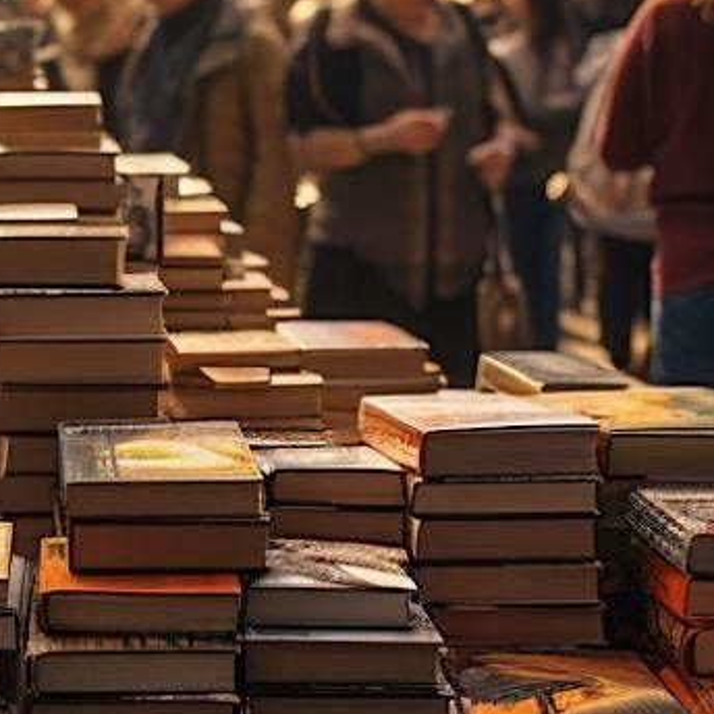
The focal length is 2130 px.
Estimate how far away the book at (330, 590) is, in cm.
228.1
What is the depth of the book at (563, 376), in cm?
309.4
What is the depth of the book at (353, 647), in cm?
226.0
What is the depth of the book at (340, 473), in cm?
249.8
